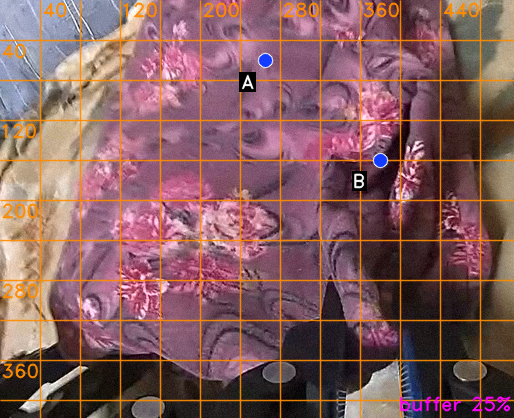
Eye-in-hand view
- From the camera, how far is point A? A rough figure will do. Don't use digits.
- seven inches
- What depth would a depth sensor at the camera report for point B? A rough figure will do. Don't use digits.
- five inches
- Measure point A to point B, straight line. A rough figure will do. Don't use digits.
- three inches
